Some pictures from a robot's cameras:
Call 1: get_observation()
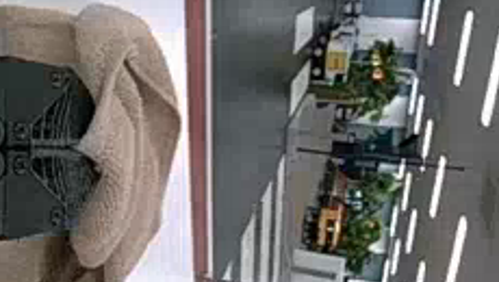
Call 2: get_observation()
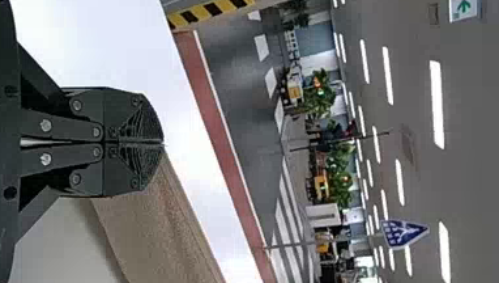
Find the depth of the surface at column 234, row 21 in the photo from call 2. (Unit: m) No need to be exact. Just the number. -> 5.0
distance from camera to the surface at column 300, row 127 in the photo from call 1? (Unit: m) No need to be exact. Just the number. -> 7.6
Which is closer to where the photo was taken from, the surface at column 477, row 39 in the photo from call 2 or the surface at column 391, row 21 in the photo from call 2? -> surface at column 477, row 39 in the photo from call 2
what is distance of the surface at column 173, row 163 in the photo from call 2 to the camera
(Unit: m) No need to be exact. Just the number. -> 0.5
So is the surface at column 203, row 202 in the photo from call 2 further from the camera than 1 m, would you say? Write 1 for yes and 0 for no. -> 0
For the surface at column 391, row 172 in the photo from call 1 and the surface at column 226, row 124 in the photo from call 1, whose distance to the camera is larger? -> surface at column 391, row 172 in the photo from call 1
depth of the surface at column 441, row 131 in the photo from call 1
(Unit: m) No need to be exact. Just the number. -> 9.3
